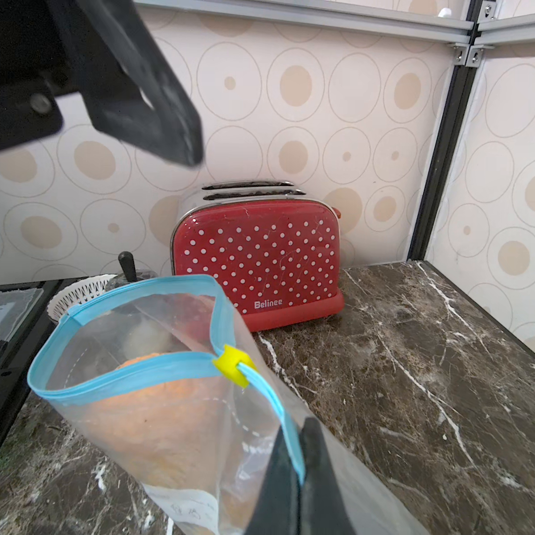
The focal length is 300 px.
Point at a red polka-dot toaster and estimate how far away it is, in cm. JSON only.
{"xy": [257, 235], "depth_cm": 40.6}
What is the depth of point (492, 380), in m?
0.426
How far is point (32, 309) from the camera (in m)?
0.491
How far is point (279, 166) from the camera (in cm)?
57.4
